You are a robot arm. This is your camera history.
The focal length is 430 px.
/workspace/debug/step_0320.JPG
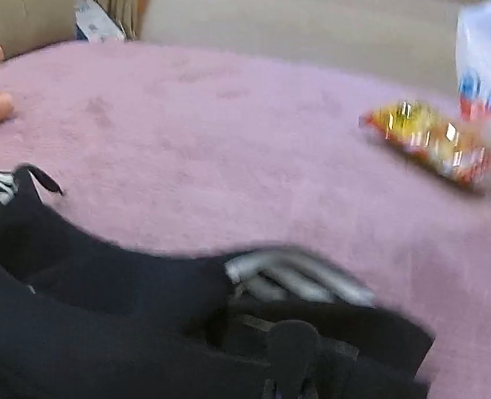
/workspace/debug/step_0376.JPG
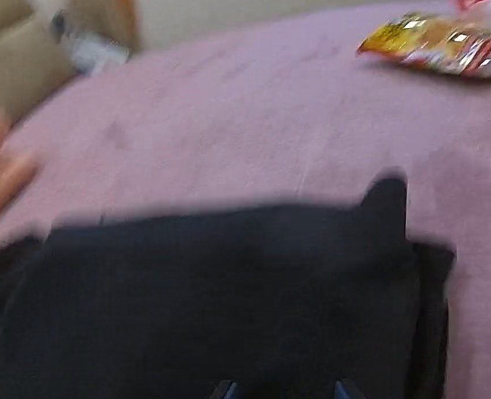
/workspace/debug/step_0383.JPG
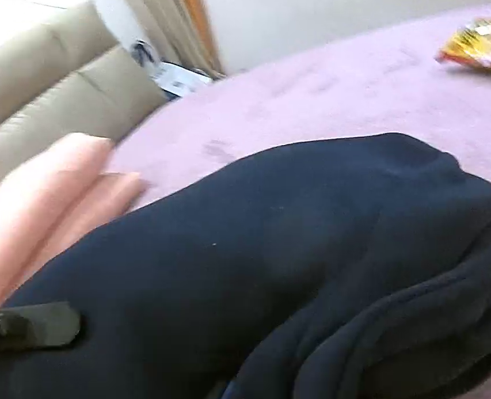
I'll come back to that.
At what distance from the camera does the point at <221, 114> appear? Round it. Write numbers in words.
one hundred nineteen centimetres
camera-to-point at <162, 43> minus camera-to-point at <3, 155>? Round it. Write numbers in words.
ninety-six centimetres
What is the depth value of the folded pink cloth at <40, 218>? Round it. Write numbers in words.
seventy-eight centimetres
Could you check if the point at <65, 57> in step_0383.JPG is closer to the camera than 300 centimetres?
yes
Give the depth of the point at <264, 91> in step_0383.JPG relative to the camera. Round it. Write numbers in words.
one hundred eighteen centimetres
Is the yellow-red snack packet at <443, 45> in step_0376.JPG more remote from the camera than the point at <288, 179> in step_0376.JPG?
yes
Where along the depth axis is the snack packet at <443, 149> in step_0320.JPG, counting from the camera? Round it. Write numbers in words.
sixty-two centimetres
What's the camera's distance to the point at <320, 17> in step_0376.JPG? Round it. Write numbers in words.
one hundred fifteen centimetres
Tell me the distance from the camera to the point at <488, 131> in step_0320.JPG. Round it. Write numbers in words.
seventy-five centimetres
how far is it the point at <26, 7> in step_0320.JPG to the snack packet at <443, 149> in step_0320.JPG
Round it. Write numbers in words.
one hundred fifty centimetres
